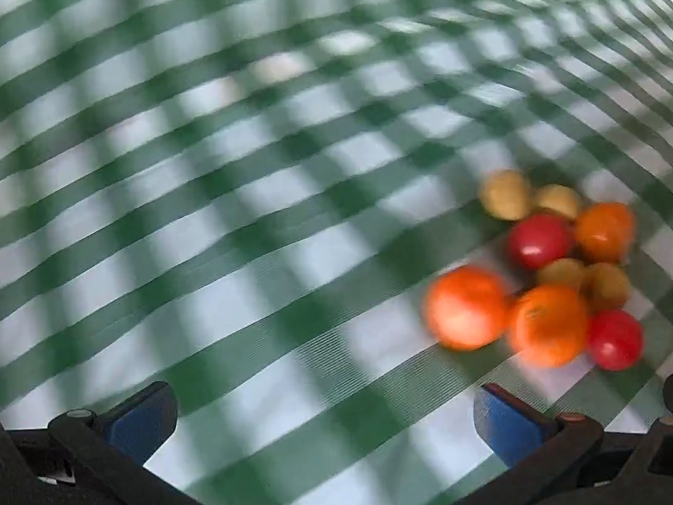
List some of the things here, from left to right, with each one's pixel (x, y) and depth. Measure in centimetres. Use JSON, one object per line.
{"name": "yellow-brown round fruit", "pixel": [505, 195], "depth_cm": 22.9}
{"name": "red fruit", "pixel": [537, 240], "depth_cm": 21.2}
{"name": "yellow-brown round fruit", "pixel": [561, 200], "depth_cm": 22.3}
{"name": "yellow-brown round fruit", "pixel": [569, 272], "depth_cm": 19.8}
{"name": "yellow-brown round fruit", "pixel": [605, 287], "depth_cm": 19.3}
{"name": "red fruit", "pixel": [615, 339], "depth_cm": 17.1}

